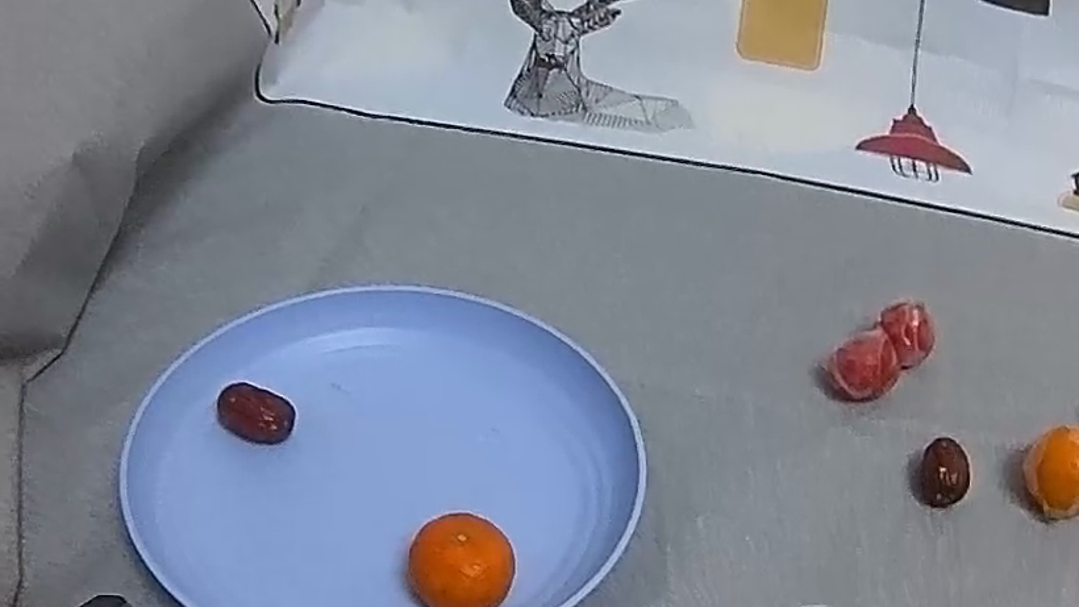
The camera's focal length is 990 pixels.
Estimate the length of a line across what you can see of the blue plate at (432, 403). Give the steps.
Real span ≈ 19.3 cm
Opposite edges: (120, 479), (645, 479)
Apparent span = 645 - 120 = 525 px
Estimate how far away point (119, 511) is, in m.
0.363
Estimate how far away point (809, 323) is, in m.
0.462
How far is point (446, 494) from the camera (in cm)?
37.1
